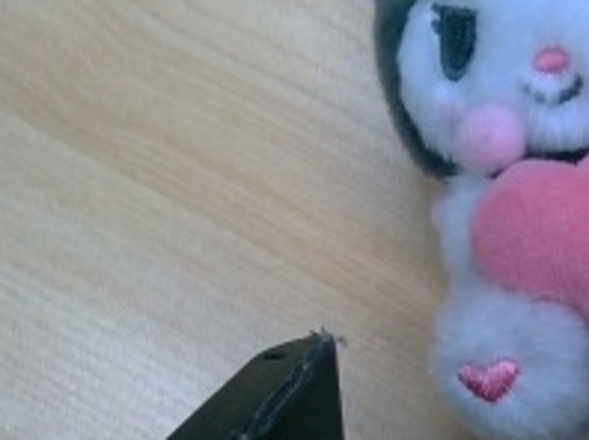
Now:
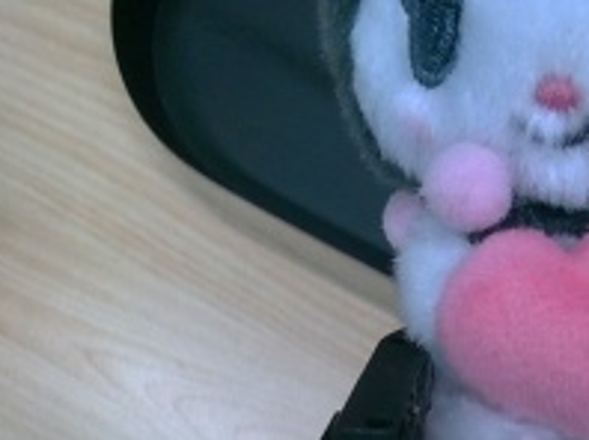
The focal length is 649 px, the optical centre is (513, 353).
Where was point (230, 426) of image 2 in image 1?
out of view
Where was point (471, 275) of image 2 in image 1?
moved
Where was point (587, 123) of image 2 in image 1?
moved
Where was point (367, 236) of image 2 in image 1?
out of view
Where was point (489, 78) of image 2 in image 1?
moved
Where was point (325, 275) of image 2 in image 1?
out of view
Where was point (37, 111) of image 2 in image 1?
out of view
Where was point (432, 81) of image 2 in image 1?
moved
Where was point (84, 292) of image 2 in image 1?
out of view
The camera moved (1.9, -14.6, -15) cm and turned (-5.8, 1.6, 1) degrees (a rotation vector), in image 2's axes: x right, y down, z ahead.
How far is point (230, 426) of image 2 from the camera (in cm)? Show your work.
In image 1: out of view, so can't triangulate
Depth by eye ≈ 28.5 cm
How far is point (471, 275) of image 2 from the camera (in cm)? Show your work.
In image 1: it moved, so can't triangulate
Depth by eye ≈ 7.6 cm
